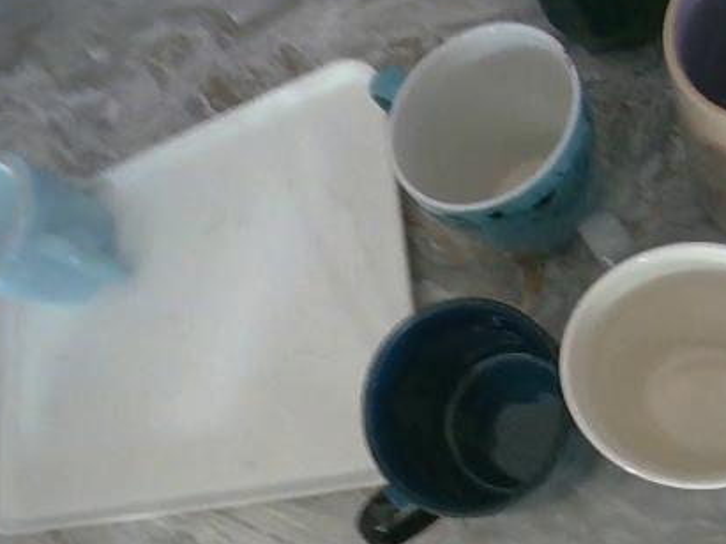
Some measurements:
Operator: Based on the image, is the blue white-lined mug at column 490, row 117 less than 18 cm across? (Y/N)
Robot: Y
Operator: Looking at the picture, would you say the small blue cup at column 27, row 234 is left or right of the blue white-lined mug at column 490, row 117?
Robot: left
Operator: camera frame: the location of the navy mug at column 467, row 419 relative to the blue white-lined mug at column 490, row 117, as left/right, up/down, forward/back distances? Measure in cm.
Robot: left 0 cm, down 15 cm, forward 3 cm
Operator: When the blue white-lined mug at column 490, row 117 is moved to the small blue cup, is the motion up or down in the image?
Robot: down
